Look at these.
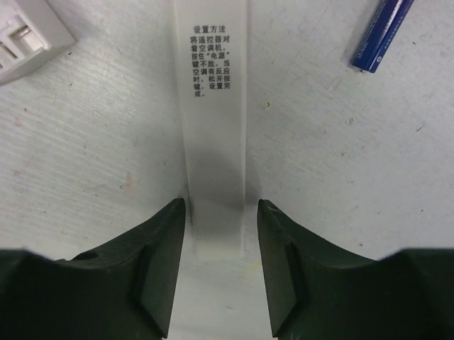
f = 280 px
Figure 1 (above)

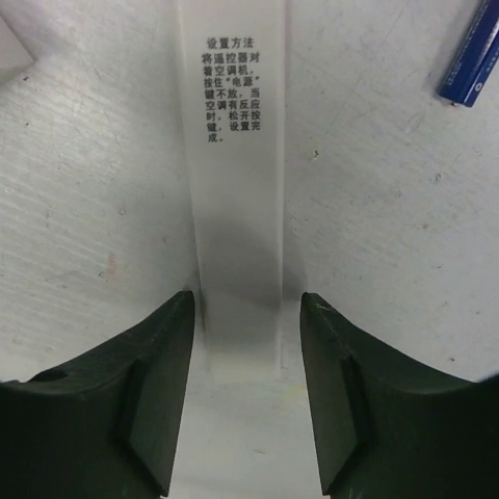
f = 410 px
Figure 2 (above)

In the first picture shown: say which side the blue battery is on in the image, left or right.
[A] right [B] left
A
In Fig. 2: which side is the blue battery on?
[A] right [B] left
A
